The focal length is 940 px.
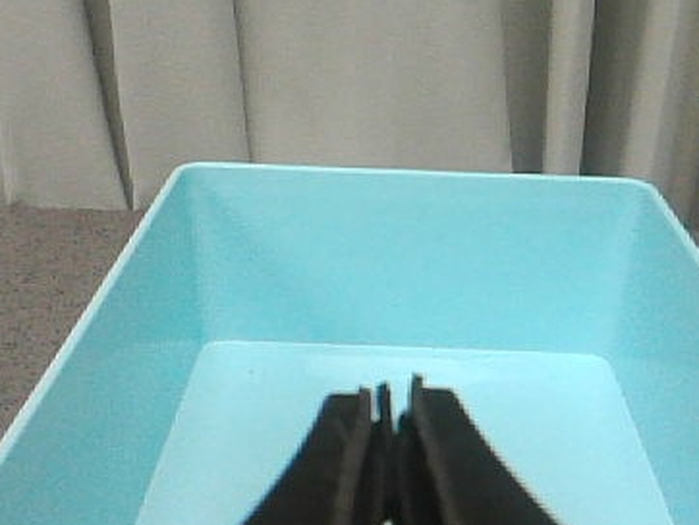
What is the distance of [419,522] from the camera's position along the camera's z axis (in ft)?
0.337

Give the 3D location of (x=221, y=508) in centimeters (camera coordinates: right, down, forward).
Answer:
(-5.3, 10.2, 39.9)

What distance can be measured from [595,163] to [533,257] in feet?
0.792

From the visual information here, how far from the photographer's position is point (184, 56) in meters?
0.636

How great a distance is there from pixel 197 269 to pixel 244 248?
2.6 centimetres

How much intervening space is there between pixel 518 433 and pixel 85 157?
1.249ft

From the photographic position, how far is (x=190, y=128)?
663 millimetres

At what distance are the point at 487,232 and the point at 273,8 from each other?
25.2cm

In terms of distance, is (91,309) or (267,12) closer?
(91,309)

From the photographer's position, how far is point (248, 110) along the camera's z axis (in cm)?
67.4

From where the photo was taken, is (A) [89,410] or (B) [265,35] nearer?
(A) [89,410]

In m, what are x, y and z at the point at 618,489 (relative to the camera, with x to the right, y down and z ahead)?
(0.118, 0.099, 0.414)

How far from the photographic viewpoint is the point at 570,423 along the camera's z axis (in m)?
0.458

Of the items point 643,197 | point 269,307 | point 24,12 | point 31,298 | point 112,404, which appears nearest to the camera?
point 112,404

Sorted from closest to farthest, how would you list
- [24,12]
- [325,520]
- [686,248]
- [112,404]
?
[325,520] < [112,404] < [686,248] < [24,12]

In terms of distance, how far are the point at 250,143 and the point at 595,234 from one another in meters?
0.291

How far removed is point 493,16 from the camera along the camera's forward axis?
0.629 metres

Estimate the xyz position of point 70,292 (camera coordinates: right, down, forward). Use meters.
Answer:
(-0.167, 0.018, 0.578)

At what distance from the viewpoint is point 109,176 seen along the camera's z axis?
2.239ft

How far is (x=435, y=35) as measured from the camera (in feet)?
2.070

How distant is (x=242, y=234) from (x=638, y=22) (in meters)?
0.335

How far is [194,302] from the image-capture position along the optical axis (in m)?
0.492

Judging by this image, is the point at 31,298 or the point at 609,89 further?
the point at 609,89
